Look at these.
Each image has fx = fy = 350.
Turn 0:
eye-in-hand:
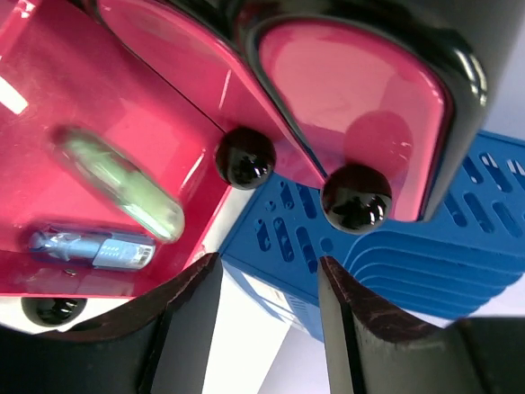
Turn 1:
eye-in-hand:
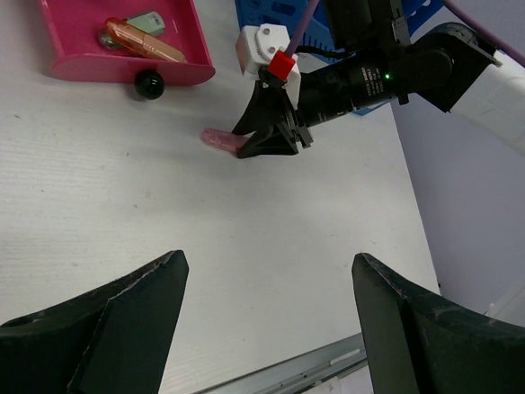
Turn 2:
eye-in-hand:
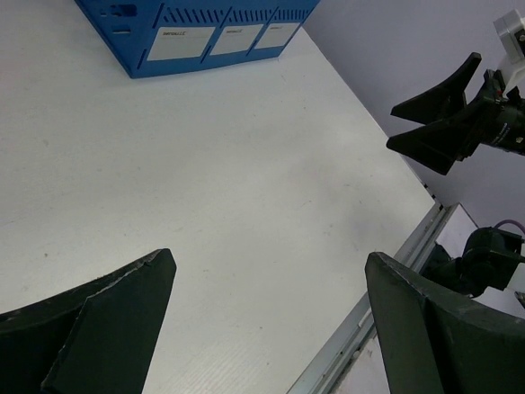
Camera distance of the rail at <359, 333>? Around 47.3 centimeters.
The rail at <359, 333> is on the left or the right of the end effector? From what I can see, right.
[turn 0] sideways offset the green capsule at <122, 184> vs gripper Probably 8.5 centimeters to the left.
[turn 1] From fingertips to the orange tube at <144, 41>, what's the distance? It measures 33.0 centimeters.
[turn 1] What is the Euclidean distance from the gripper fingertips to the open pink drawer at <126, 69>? That's about 30.2 centimeters.
